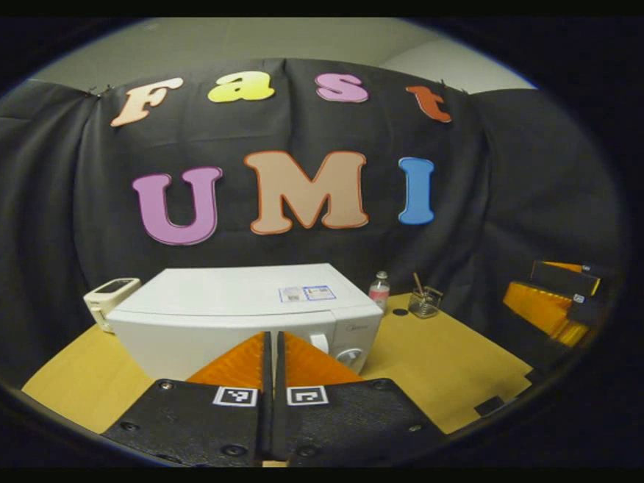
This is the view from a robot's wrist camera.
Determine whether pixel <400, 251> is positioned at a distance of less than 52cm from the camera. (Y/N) N.
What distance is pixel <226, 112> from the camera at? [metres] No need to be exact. 0.54
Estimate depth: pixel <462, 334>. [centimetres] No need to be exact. 49
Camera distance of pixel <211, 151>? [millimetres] 555
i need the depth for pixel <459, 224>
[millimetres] 672
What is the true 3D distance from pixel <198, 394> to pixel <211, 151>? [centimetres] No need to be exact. 66
